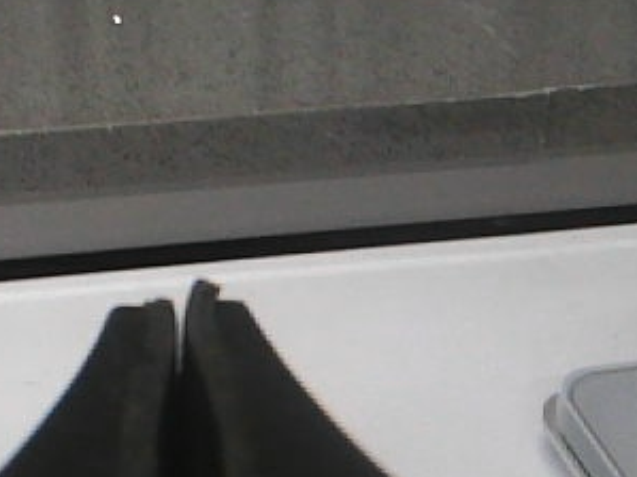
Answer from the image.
From the lens, pixel 384,101 is about 0.583 meters away.
The camera is separated from pixel 156,84 by 0.596 meters.
The z-distance from the camera to pixel 382,407 is 0.522 meters.
Measured from the camera, pixel 301,126 is 0.577 meters away.
Straight-line distance, pixel 382,407 to pixel 24,324: 0.196 meters.
